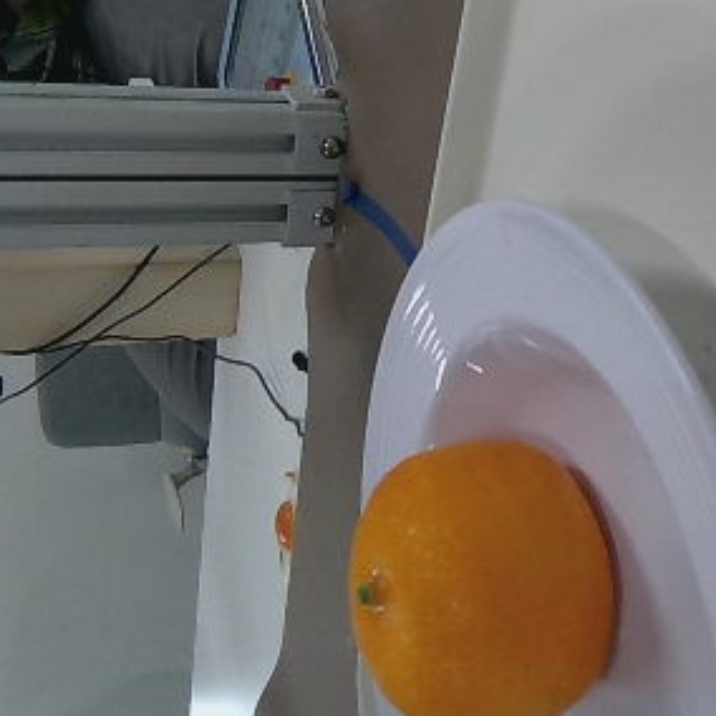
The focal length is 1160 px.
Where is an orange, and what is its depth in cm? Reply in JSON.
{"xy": [482, 565], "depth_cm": 27.6}
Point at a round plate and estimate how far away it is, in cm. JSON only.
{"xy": [523, 336], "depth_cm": 30.3}
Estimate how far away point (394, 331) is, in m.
0.37
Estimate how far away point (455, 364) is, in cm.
33.5
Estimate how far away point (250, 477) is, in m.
1.22
